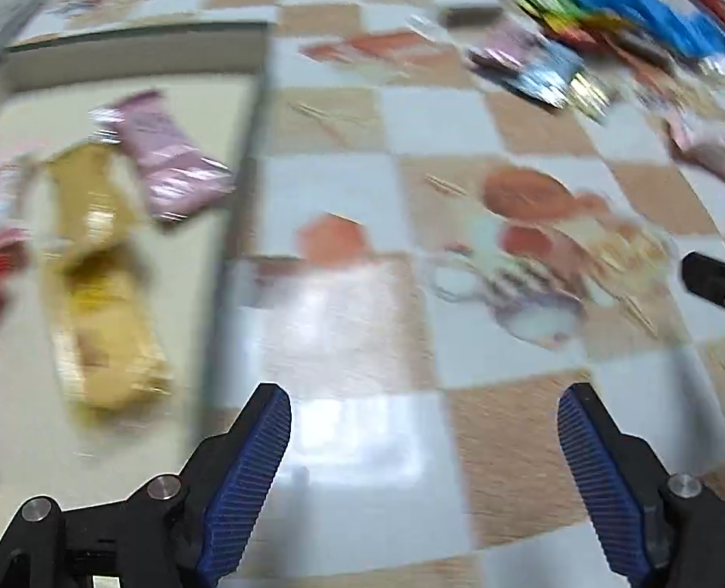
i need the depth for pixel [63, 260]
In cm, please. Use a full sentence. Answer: In this image, the depth of pixel [63, 260] is roughly 16.1 cm.
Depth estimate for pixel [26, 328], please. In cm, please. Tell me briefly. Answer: Pixel [26, 328] is at a depth of 16.5 cm.
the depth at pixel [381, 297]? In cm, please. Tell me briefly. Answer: The depth of pixel [381, 297] is 19.1 cm.
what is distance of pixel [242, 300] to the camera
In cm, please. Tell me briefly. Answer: Pixel [242, 300] is at a depth of 18.6 cm.
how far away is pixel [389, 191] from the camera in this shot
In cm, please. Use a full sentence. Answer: The estimated depth of pixel [389, 191] from the camera is 22.2 cm.
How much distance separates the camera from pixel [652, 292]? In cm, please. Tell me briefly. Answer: The scene depth at pixel [652, 292] is 20.1 cm.
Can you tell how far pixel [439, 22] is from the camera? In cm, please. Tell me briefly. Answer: The camera sees pixel [439, 22] at a depth of 32.4 cm.
